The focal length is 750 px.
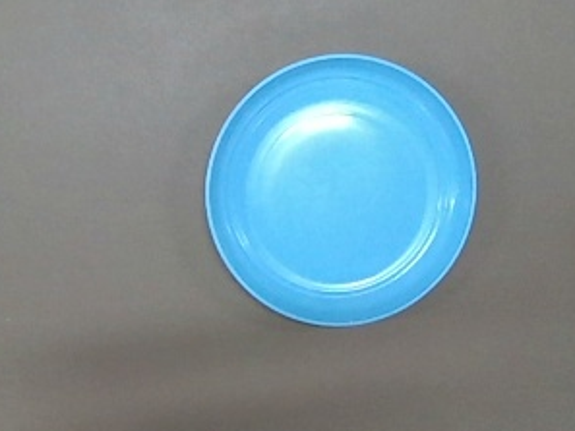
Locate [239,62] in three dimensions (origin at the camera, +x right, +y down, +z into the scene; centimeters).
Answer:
(-3.7, -11.2, 56.5)

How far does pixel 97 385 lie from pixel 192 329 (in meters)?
0.088

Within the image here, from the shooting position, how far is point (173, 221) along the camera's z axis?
0.568 m

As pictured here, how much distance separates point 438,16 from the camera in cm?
57.5

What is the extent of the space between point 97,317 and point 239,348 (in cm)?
11.2

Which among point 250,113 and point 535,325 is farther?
point 535,325

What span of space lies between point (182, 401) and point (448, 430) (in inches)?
8.39

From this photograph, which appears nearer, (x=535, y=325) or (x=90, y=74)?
(x=90, y=74)

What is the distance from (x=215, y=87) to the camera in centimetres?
56.4

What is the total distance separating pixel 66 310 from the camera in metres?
0.566

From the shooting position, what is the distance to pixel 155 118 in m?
0.562

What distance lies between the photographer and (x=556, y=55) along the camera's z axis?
0.585 meters

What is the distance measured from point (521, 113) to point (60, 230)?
359 millimetres

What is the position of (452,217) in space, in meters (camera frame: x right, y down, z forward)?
(0.121, 0.003, 0.570)

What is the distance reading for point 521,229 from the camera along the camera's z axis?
0.592 metres

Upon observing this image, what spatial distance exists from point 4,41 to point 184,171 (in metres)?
0.162

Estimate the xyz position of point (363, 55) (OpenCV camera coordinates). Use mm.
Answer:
(54, -117, 571)

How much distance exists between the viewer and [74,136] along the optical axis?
557mm

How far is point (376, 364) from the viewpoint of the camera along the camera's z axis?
590 millimetres

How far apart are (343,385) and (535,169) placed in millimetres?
221
